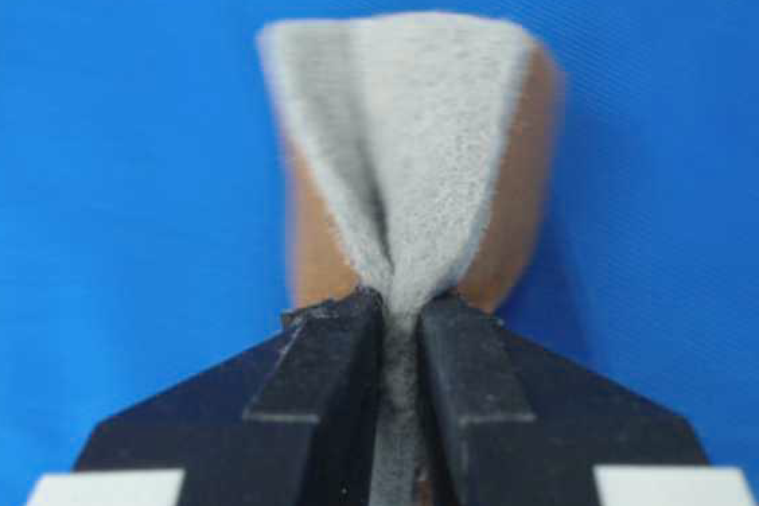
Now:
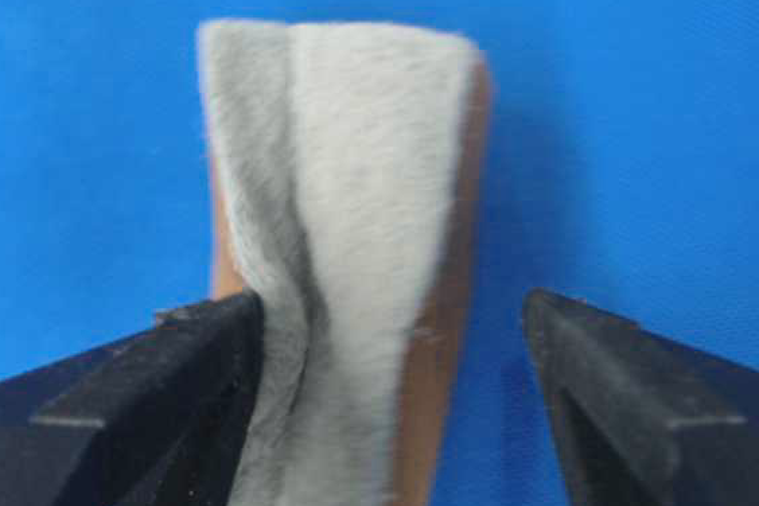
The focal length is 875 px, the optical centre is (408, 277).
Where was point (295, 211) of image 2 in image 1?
moved
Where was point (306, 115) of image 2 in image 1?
moved
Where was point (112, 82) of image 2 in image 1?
out of view
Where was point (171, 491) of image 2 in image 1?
on the gripper
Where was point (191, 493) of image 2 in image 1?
on the gripper
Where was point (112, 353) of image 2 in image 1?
on the gripper
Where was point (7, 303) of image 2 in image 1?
out of view
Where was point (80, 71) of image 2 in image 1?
out of view
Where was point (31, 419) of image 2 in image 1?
on the gripper
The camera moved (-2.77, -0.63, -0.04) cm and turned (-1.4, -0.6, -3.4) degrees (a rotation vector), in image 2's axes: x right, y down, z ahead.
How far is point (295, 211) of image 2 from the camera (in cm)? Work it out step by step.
Same point in image 1: it moved, so can't triangulate
Depth ≈ 14.9 cm
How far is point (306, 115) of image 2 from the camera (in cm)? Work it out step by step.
Same point in image 1: it moved, so can't triangulate
Depth ≈ 14.8 cm
